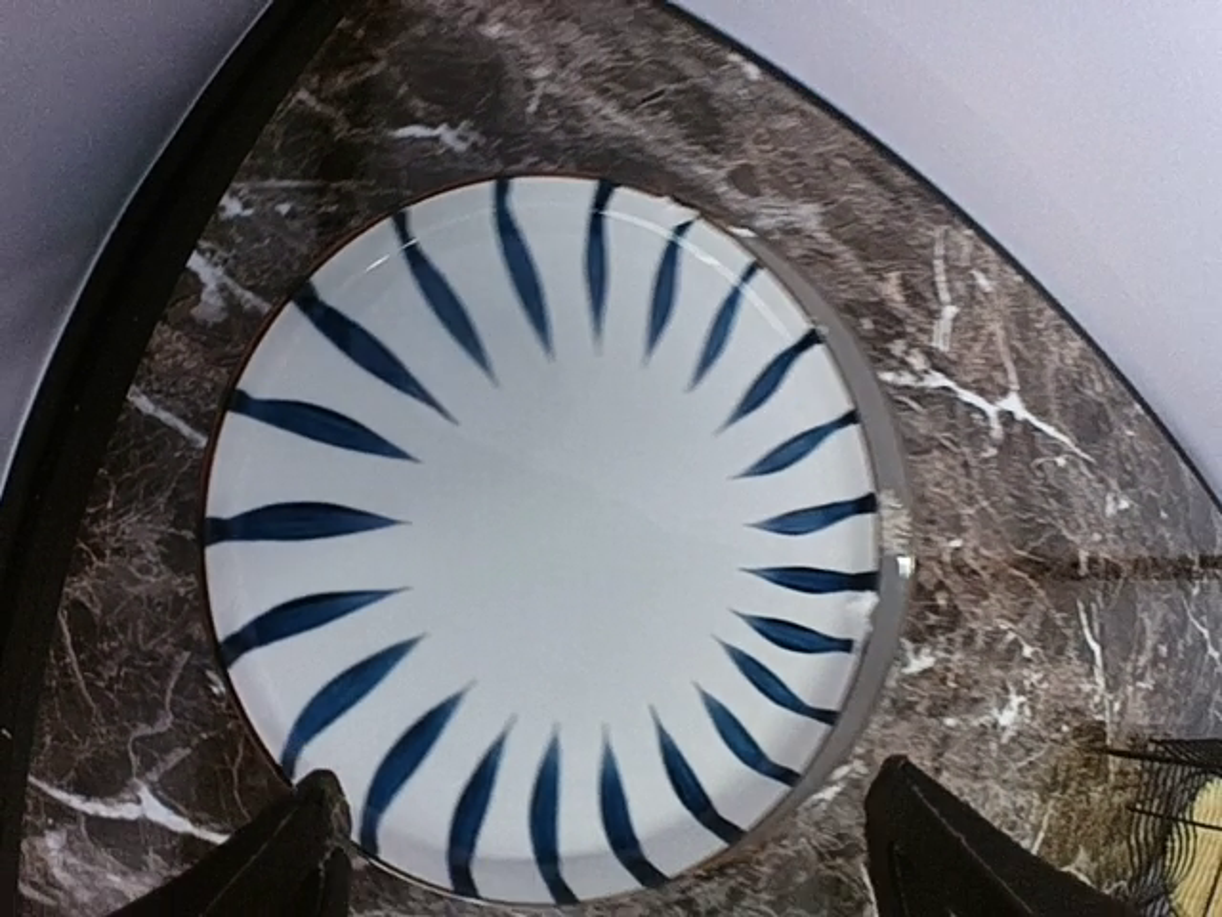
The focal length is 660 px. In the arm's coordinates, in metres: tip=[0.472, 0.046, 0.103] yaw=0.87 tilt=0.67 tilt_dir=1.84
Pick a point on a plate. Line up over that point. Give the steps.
Plate: at (554, 501)
Spot straight below the gripper: (494, 707)
Gap right in the picture ≈ 0.018 m
Gap up in the picture ≈ 0.053 m
Picture right, in the arm's axes = (cos(yaw), sin(yaw)) = (cos(0.87), sin(0.87)) = (0.645, 0.764)
Picture up, in the arm's axes = (-sin(yaw), cos(yaw)) = (-0.764, 0.645)
Move = gap right × picture right + gap up × picture up = 0.018 × (0.645, 0.764) + 0.053 × (-0.764, 0.645) = (-0.029, 0.048) m
Target = tip + move = (0.472, 0.046) + (-0.029, 0.048) = (0.443, 0.094) m
Distance to move = √((-0.029)² + 0.048²) = 0.056 m
Lined up before the move (within 0.02 m)? 0.056 ≥ 0.02, so no
